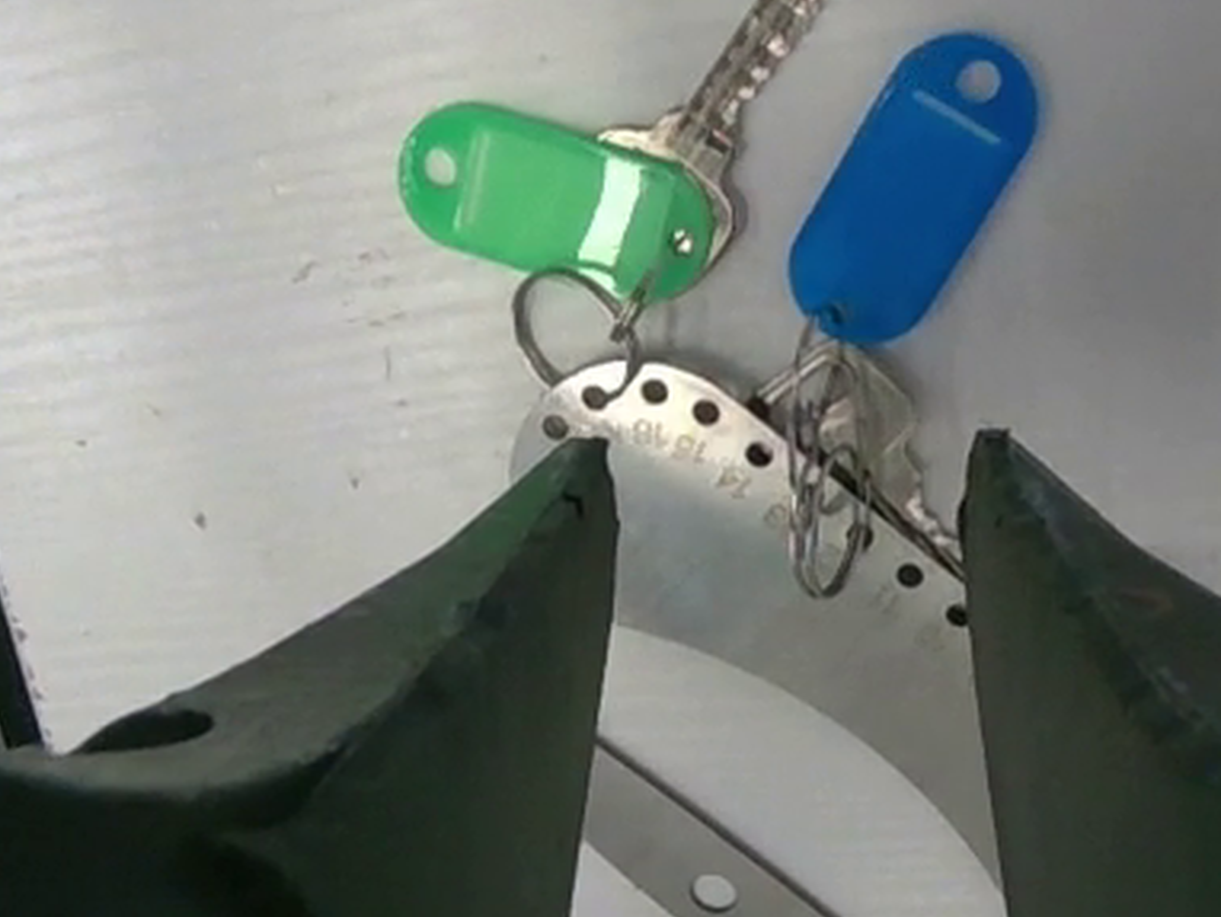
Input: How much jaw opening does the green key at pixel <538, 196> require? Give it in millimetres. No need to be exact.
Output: 22
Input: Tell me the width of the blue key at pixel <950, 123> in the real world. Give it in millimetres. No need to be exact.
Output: 22
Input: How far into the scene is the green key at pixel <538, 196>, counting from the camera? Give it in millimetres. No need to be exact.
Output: 205
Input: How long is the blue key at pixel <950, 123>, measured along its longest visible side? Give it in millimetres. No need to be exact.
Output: 49
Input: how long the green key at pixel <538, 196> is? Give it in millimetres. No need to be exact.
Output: 49
